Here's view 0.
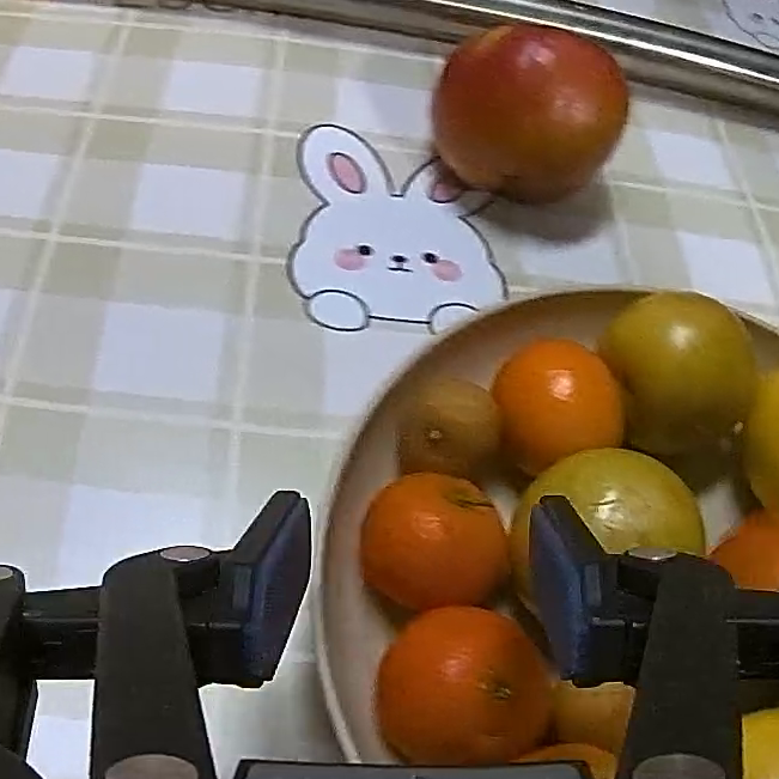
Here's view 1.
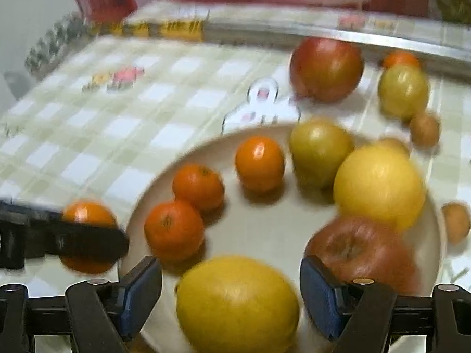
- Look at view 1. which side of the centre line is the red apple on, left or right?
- Right
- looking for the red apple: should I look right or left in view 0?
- Right
